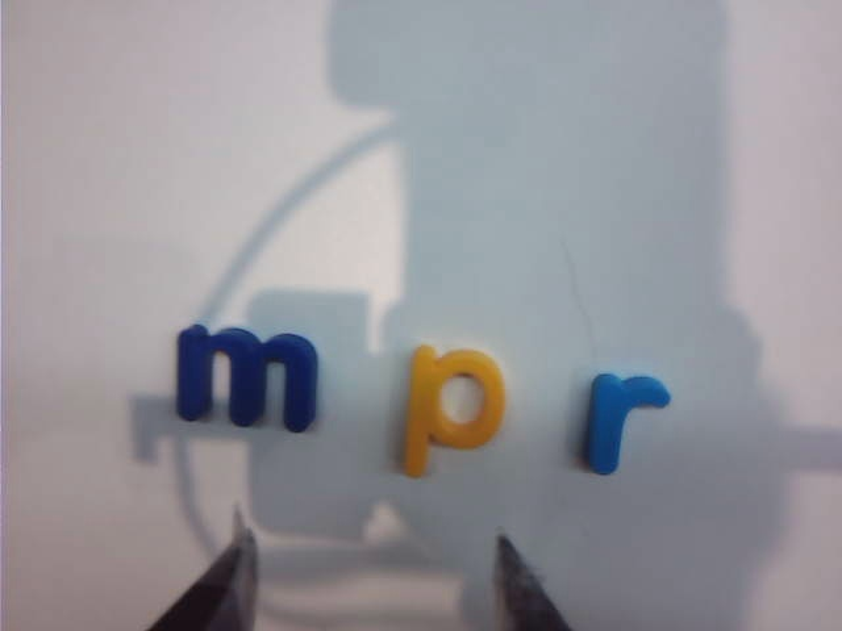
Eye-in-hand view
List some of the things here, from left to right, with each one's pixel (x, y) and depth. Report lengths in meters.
dark blue letter m: [249, 358]; 0.143 m
yellow letter p: [426, 420]; 0.142 m

